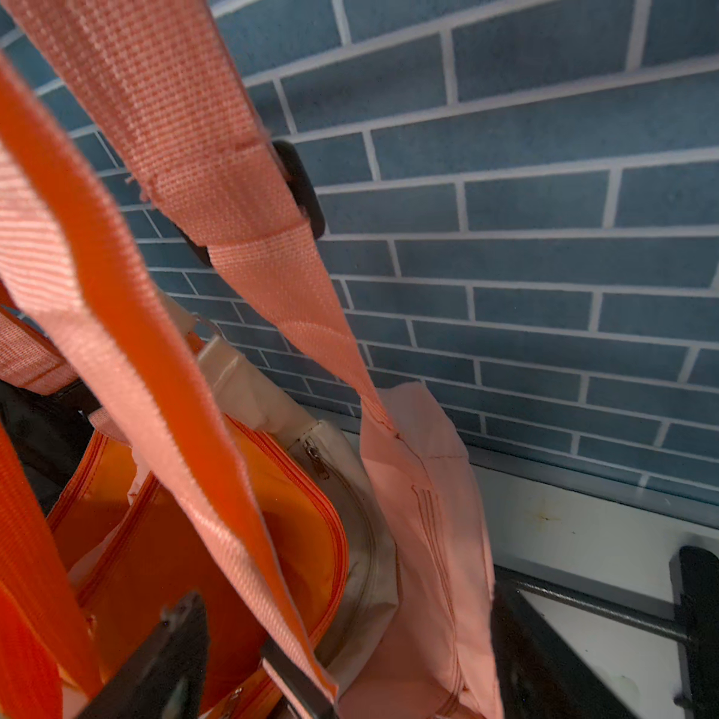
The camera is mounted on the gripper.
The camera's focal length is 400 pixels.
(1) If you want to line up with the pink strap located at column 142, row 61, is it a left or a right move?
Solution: Left.
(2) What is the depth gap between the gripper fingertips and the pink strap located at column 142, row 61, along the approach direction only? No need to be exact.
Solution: About 36mm.
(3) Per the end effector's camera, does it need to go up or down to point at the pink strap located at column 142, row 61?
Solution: Up.
